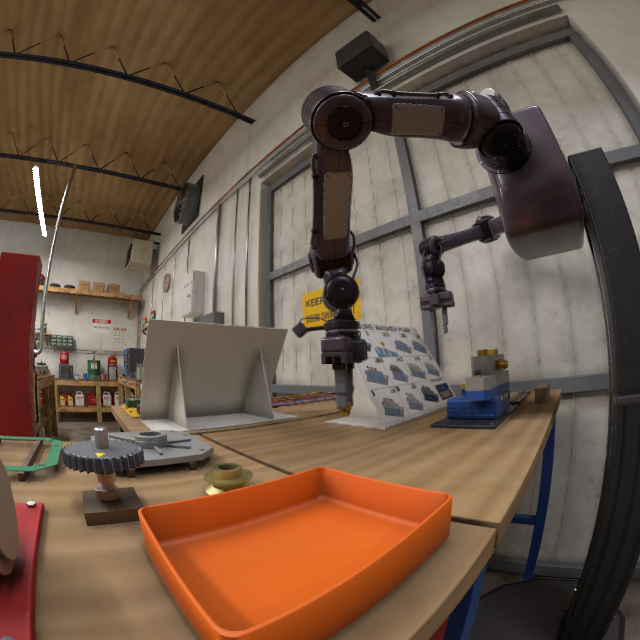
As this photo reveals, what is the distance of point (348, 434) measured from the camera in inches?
24.29

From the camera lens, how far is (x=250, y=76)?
2.491m

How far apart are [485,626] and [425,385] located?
30.07 inches

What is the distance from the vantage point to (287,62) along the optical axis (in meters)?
2.364

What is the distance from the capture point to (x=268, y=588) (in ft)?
0.457

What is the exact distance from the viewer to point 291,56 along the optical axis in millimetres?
2286

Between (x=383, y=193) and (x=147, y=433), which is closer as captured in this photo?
(x=147, y=433)

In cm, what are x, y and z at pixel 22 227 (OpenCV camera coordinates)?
(-623.9, -194.0, 416.5)

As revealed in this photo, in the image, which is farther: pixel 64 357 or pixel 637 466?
pixel 64 357

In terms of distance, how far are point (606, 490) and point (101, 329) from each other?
7.153 meters

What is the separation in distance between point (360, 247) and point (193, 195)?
291.8 centimetres

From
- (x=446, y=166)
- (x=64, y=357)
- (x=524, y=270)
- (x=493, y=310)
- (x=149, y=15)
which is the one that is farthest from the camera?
(x=64, y=357)

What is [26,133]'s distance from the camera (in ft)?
7.313

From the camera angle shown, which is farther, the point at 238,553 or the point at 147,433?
the point at 147,433

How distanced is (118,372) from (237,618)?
6881 millimetres

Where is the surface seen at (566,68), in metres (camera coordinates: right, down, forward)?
(1.202, -1.227, 0.802)

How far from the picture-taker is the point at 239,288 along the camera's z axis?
2.579 metres

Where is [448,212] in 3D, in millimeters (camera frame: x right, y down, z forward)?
(606, -507, 1319)

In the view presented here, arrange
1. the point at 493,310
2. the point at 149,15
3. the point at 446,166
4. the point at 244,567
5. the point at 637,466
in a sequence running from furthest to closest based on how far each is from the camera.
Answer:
the point at 149,15
the point at 446,166
the point at 493,310
the point at 637,466
the point at 244,567

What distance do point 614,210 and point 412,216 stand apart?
3.688 feet

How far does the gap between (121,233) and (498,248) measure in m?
7.068

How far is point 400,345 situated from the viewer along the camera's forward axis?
913 millimetres

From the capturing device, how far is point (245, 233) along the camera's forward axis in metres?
2.595
